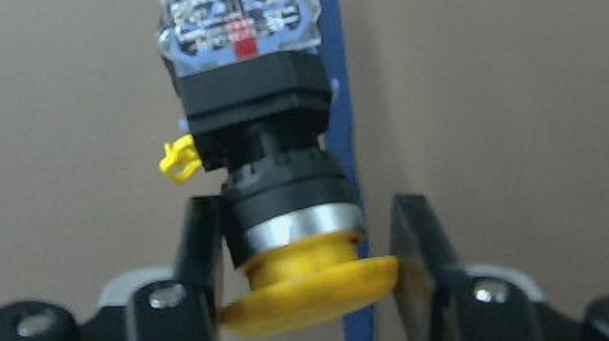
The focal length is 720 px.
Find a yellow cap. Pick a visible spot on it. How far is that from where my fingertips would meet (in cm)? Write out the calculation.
Where the fingertips would meet: pixel (308, 241), depth ~ 15.9 cm
Yellow cap: pixel (308, 283), depth ~ 13.3 cm
Ahead = object depth - fingertip depth = 13.3 - 15.9 = -2.6 cm
Right of the fingertips ~ -0.2 cm
Down from the fingertips ~ 0.1 cm
Straight-line distance = sqrt(ahead**2 + right**2 + down**2) = sqrt((-2.6)**2 + (-0.2)**2 + 0.1**2) = 2.6 cm
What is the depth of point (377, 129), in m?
0.20
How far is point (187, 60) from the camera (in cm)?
15.4
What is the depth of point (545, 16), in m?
0.21
